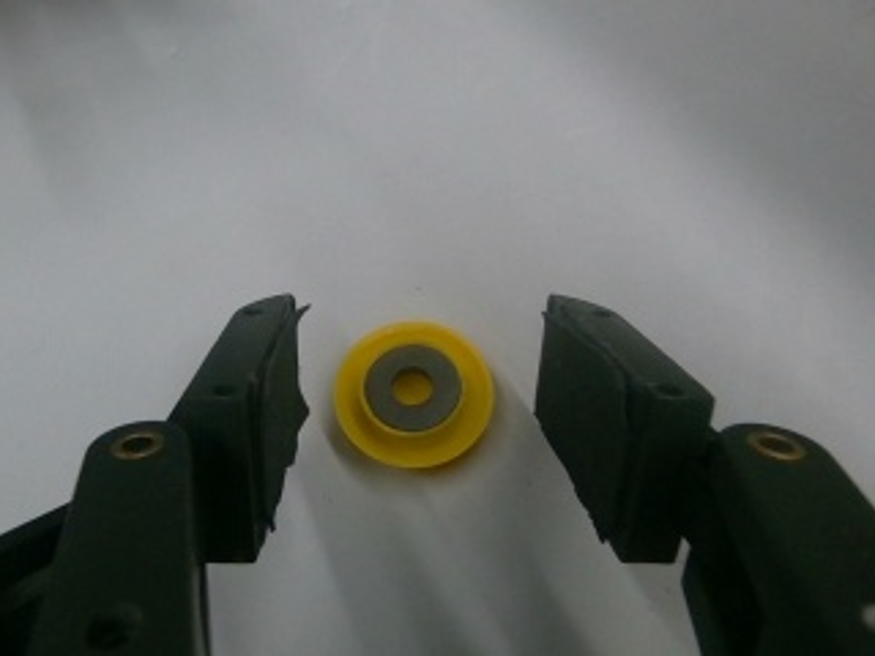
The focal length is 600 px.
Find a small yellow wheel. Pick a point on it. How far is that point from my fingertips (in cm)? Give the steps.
Where the fingertips would meet: pixel (420, 362), depth ≈ 11.2 cm
Small yellow wheel: pixel (411, 386), depth ≈ 11.5 cm
Forward = object depth - fingertip depth = 11.5 - 11.2 = 0.3 cm
Right of the fingertips ≈ -0.1 cm
Down from the fingertips ≈ 0.5 cm
Distance = √(forward² + right² + down²) = √(0.3² + (-0.1)² + 0.5²) = 0.6 cm
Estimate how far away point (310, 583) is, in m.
0.101
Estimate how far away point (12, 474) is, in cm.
11.5
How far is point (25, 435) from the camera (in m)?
0.119
